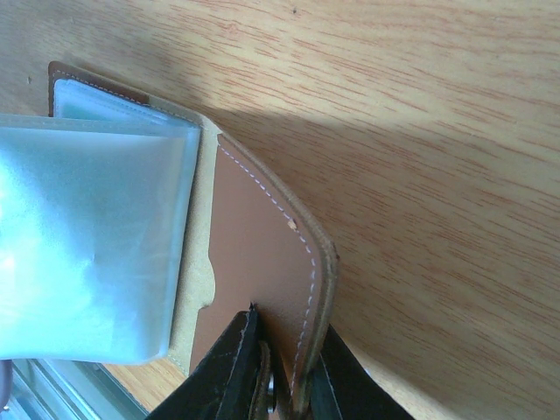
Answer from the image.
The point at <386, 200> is 0.0 cm above the table.
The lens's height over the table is 8.6 cm.
